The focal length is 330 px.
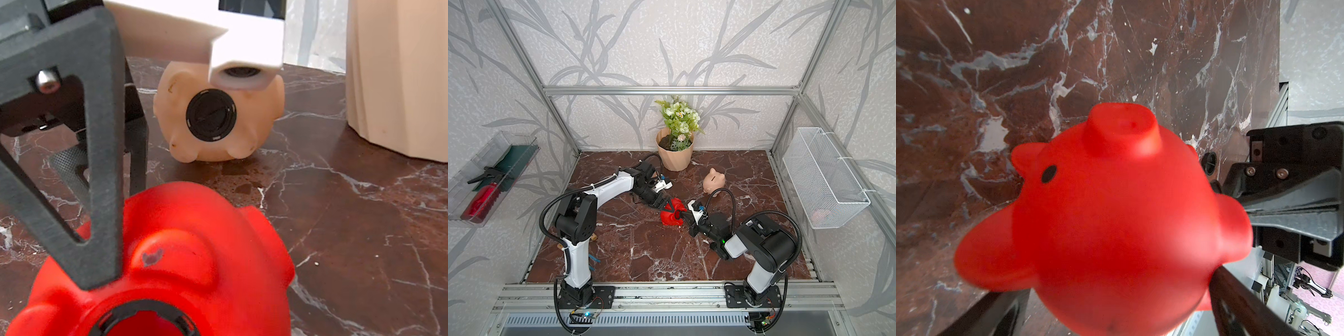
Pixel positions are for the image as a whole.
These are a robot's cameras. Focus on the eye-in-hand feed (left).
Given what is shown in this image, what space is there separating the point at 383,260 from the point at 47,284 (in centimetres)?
22.1

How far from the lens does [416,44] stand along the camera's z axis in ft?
0.932

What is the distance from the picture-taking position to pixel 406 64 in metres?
0.295

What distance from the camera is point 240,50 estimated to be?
15.0 cm

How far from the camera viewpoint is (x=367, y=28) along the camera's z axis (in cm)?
31.1

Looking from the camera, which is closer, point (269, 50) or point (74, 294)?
point (74, 294)

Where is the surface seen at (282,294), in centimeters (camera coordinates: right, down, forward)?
(2.1, 4.5, 12.8)

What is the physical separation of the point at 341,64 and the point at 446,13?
296 mm

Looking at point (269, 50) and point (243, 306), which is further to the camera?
point (269, 50)

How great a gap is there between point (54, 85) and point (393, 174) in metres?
0.302

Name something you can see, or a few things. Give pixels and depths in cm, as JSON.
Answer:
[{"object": "red piggy bank", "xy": [208, 253], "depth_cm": 10.6}]

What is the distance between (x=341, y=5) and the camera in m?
0.527

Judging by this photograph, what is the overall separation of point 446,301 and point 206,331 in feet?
0.596

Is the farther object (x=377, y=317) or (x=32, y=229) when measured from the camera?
(x=377, y=317)

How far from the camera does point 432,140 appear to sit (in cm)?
31.8

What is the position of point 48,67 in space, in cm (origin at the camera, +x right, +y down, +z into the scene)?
(-5.3, -2.8, 9.2)

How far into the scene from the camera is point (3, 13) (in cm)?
10.3

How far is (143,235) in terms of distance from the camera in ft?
0.363
